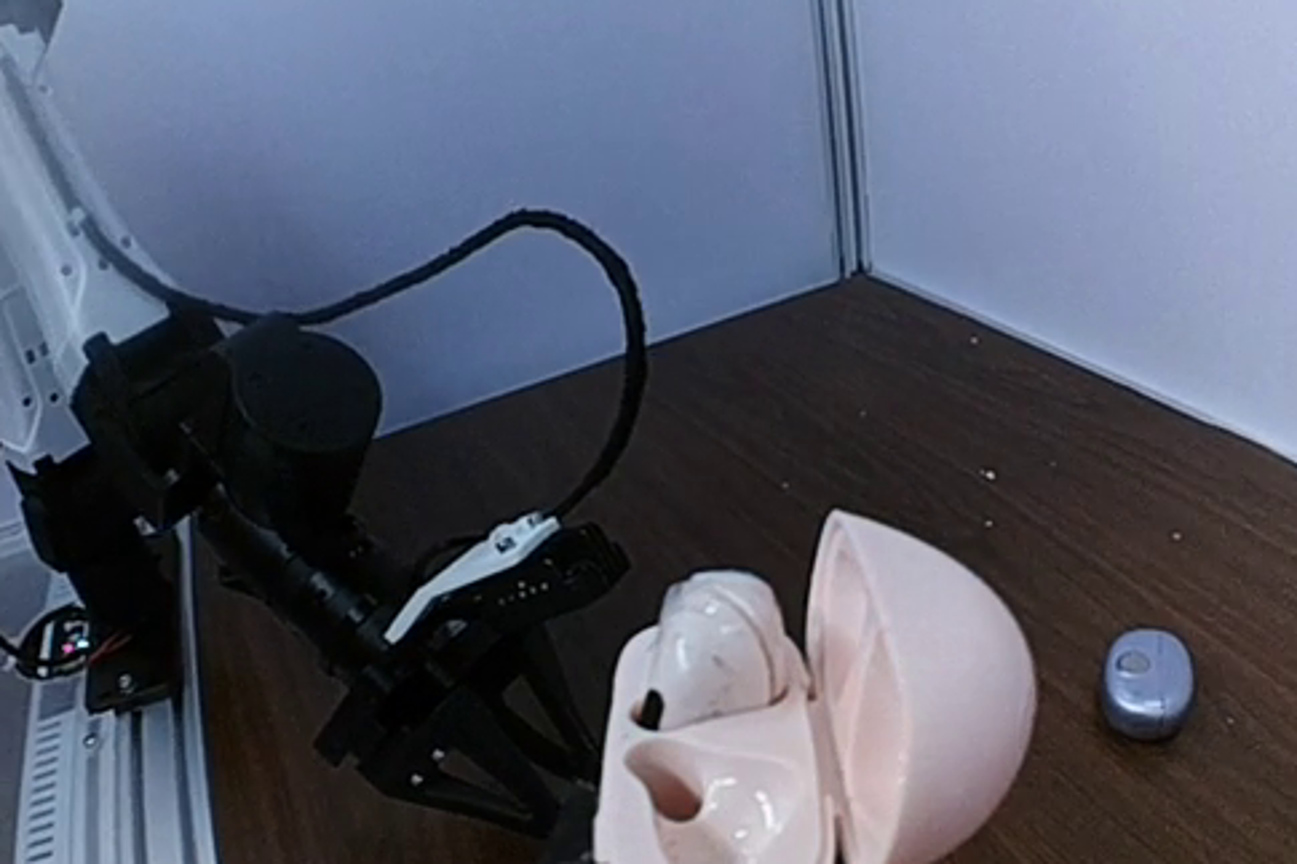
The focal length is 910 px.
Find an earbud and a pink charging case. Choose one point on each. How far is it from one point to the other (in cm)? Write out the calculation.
Earbud: at (718, 662), depth: about 8.5 cm
Pink charging case: at (889, 747), depth: about 7.1 cm
Difference in the image plane: about 1.5 cm
Depth difference = 8.5 - 7.1 = 1.4 cm
Total distance = sqrt(difference in the image plane^2 + depth difference^2) = sqrt(1.5^2 + 1.4^2) = 2.1 cm
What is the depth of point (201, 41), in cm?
62.7
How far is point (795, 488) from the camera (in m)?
0.619
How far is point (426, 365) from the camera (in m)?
0.814
